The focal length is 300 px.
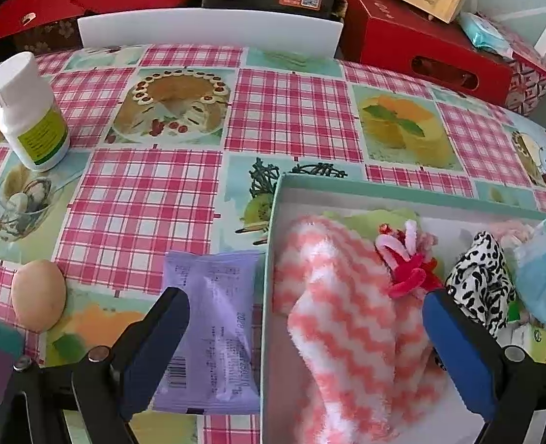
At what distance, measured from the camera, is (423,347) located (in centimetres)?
15.0

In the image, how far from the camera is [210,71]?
0.969ft

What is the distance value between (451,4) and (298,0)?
300 mm

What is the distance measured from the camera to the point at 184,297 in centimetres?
10.8

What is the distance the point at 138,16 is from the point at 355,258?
42.2cm

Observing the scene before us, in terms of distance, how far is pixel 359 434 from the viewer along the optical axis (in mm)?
113

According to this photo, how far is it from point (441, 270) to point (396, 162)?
0.361ft

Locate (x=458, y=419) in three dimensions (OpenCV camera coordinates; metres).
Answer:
(0.124, 0.142, 0.148)

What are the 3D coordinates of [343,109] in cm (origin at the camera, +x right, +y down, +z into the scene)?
(7.1, -11.6, 28.9)

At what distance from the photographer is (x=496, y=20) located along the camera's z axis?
1.570 feet

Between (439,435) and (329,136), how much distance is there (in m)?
0.26

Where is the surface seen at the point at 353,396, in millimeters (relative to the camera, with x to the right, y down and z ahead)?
(35, 81, 119)

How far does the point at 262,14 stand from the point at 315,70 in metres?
0.12

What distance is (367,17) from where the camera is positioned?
1.196 ft

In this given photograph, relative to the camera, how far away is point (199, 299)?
16.9 centimetres

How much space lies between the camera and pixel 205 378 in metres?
0.15

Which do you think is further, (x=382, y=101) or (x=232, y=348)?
(x=382, y=101)

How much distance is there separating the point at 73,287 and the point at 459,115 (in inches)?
17.49

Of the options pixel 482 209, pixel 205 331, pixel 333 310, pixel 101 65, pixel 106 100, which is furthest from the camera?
pixel 101 65

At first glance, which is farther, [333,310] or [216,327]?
[216,327]

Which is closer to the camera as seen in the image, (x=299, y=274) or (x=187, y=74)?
(x=299, y=274)

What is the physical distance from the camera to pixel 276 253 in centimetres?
19.2

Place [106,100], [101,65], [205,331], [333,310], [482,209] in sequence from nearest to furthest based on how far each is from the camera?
[333,310] → [205,331] → [482,209] → [106,100] → [101,65]
